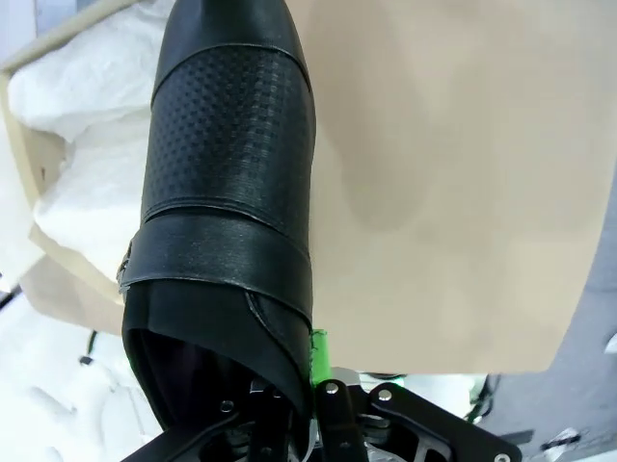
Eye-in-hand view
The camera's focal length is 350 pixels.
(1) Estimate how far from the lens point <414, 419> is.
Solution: 85 mm
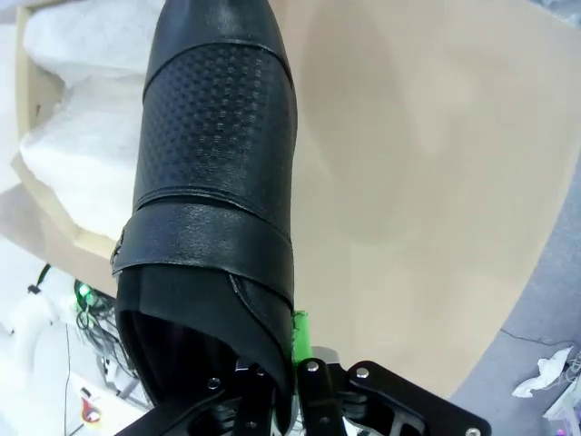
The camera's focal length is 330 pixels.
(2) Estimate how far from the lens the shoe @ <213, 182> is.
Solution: 99 mm
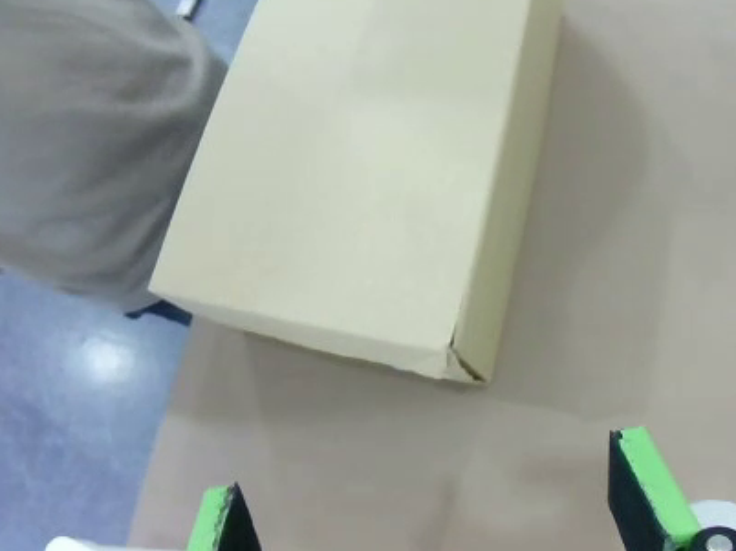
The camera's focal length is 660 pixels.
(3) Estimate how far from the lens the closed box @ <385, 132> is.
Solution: 414 mm
